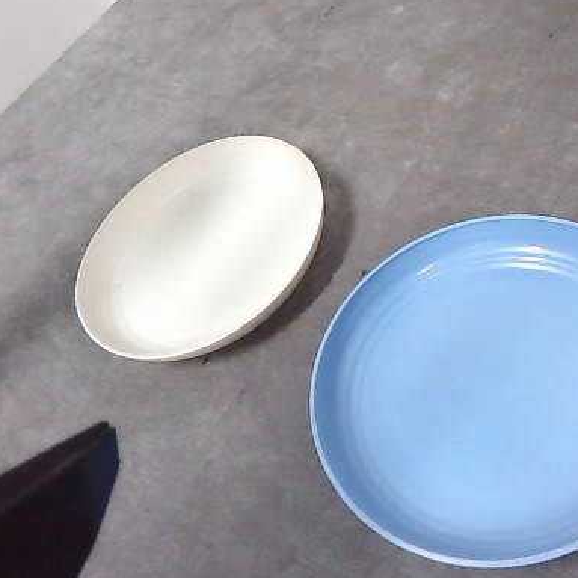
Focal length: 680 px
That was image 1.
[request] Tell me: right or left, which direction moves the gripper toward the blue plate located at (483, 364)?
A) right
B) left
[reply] A
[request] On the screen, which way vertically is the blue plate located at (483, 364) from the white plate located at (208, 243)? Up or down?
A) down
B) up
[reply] A
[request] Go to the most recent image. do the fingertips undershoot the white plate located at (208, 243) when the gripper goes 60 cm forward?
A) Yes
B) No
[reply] B
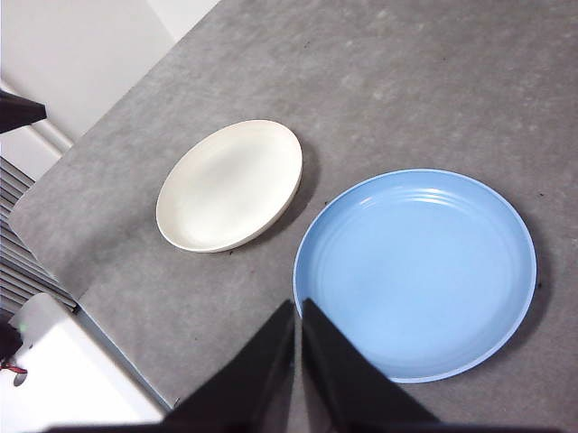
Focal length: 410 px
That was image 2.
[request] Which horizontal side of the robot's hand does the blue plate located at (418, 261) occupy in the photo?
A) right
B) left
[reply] A
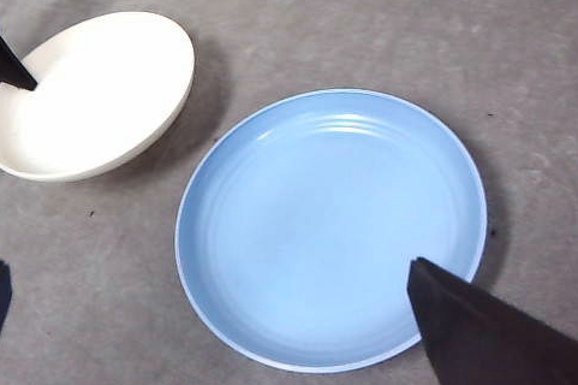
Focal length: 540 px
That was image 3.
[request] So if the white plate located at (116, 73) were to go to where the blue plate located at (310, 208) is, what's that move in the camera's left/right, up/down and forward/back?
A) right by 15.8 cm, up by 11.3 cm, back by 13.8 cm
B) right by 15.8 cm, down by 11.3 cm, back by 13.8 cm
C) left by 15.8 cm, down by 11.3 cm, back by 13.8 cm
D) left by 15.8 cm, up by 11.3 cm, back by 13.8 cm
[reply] B
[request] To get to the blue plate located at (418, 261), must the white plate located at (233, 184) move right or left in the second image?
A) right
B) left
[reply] A
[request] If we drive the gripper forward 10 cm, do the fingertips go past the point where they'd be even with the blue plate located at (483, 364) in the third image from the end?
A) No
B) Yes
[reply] A
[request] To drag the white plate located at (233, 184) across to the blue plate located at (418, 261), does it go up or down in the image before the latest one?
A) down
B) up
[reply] A
